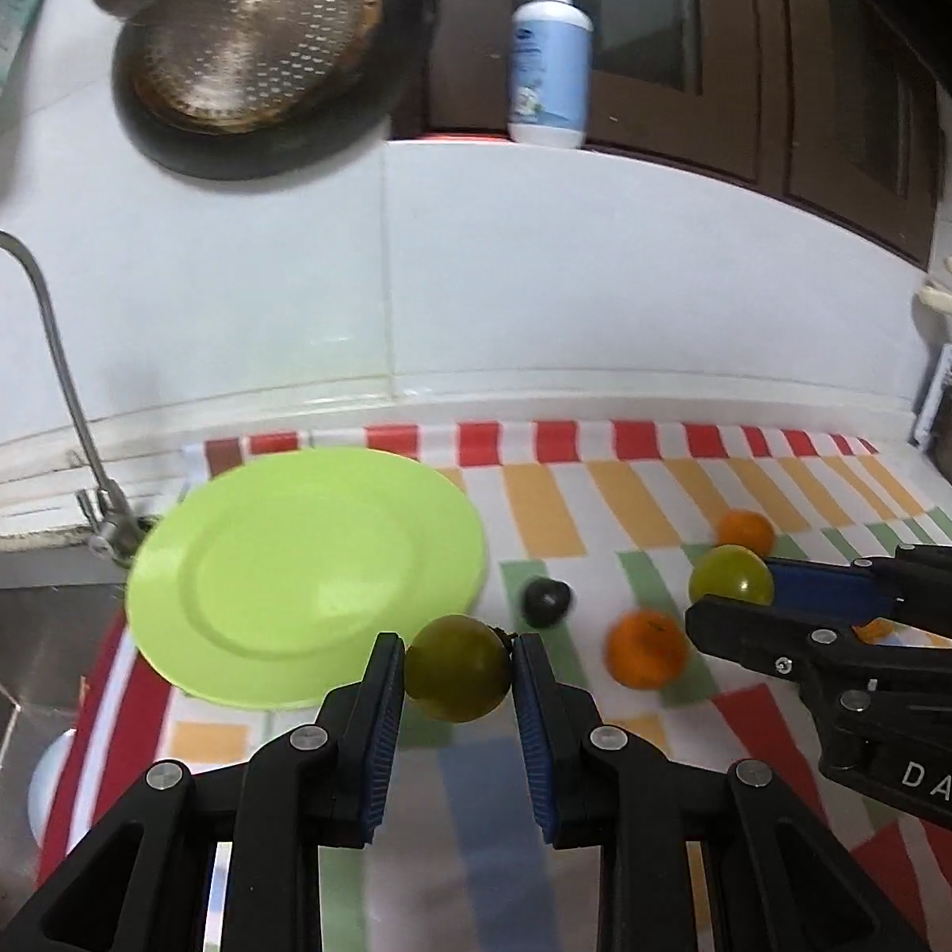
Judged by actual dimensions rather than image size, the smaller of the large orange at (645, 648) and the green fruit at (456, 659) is the green fruit.
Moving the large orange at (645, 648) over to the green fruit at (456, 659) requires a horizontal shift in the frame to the left.
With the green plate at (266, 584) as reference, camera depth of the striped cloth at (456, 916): closer.
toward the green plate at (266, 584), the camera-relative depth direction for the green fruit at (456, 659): farther
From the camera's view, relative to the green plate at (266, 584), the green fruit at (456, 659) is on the right.
